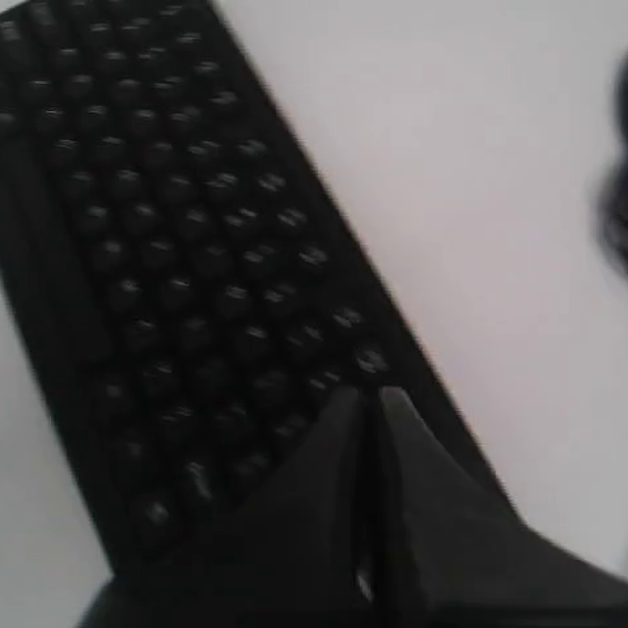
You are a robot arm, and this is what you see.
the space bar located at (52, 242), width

about 1.6 cm

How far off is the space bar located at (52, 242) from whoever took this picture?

about 27.3 cm

